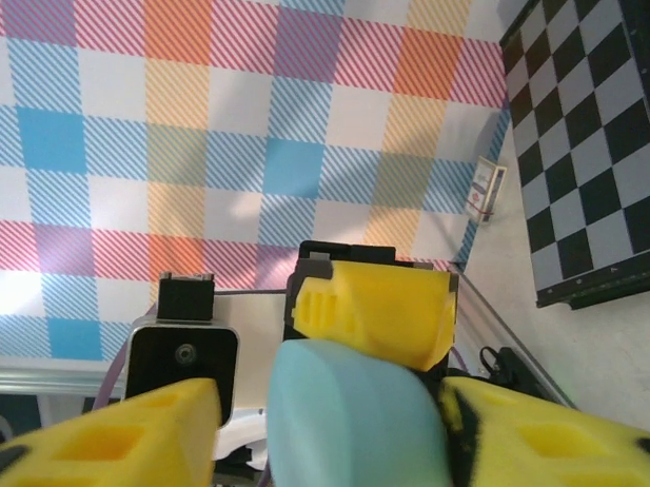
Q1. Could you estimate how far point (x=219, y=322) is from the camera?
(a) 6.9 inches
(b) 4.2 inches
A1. a

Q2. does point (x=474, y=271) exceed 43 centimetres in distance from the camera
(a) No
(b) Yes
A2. b

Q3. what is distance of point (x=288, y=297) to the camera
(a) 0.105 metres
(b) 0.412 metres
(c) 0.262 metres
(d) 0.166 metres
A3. d

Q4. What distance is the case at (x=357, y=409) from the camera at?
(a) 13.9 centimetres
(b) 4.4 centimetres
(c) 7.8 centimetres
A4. c

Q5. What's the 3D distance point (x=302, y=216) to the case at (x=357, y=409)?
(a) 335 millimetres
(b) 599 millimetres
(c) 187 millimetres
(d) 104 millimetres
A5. b

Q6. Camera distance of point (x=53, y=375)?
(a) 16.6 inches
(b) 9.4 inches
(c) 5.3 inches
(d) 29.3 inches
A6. d

